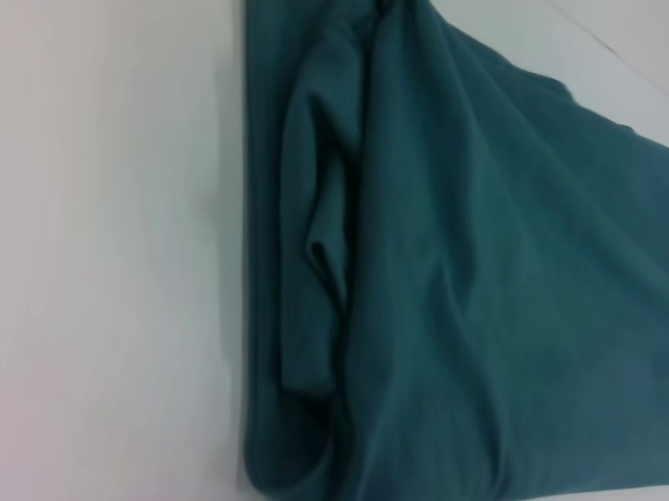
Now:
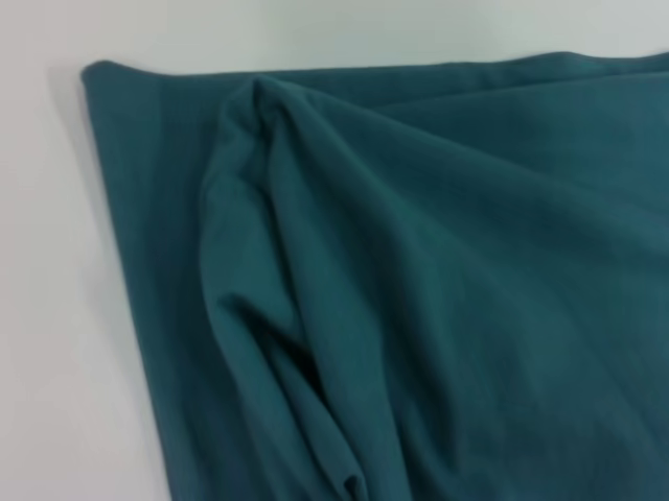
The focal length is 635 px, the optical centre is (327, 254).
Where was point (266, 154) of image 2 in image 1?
[375, 21]
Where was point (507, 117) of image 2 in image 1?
[521, 99]
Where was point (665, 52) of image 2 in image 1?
[615, 118]
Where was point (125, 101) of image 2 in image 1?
out of view
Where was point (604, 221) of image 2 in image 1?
[576, 198]
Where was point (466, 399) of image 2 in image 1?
[483, 266]
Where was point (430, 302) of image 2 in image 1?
[476, 182]
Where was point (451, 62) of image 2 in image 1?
[486, 43]
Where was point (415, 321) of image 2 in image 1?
[462, 192]
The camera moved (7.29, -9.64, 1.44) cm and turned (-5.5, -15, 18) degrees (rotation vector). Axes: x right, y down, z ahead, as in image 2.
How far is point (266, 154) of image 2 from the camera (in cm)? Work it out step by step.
In image 1: (375, 21)
Lens distortion: small
Without the rotation = (375, 21) rotated by (5.5, 15, -18) degrees = (459, -93)
Shift in y = -93 - 154 = -247 px
Pixels from centre = -93 - 254 = -347 px
Depth = (focal length * move down - pixels from centre * move ahead) / shift = (635 * (-9.64) - (-347) * 1.44) / (-247) = (-6121.4 - (-499.68)) / (-247) = -5621.72 / (-247) = 22.8 cm
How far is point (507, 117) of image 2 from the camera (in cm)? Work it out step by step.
In image 1: (521, 99)
Lens distortion: small
Without the rotation = (521, 99) rotated by (5.5, 15, -18) degrees = (651, -79)
Shift in y = -79 - 117 = -196 px
Pixels from centre = -79 - 254 = -333 px
Depth = (focal length * move down - pixels from centre * move ahead) / shift = (635 * (-9.64) - (-333) * 1.44) / (-196) = (-6121.4 - (-479.52)) / (-196) = -5641.88 / (-196) = 28.8 cm
